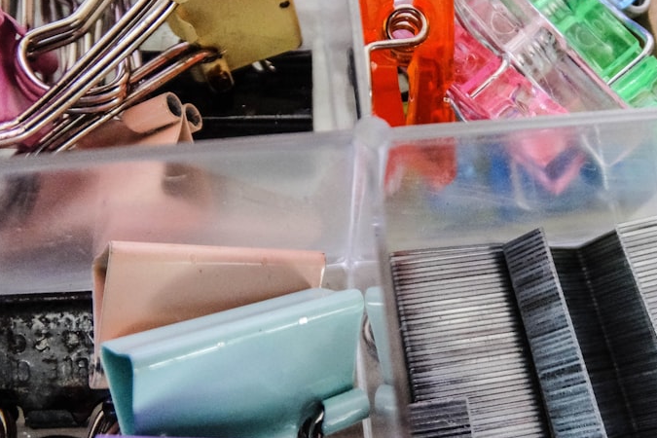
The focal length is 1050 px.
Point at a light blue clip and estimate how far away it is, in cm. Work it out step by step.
Pixel: (244, 370)
Edges: (110, 389), (355, 354)
Apparent size = √((355 - 110)² + (389 - 354)²) = 247 px
Actual size ≈ 2.4 cm
Distance = focal length × actual size / apparent size = 1050 × 2.4 / 247 = 10.2 cm
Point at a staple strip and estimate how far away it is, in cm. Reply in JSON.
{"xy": [474, 358], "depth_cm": 10.9}
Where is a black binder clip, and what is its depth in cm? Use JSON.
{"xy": [18, 381], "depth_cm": 10.8}
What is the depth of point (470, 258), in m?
0.114
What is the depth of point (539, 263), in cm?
10.9
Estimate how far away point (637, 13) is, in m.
0.138
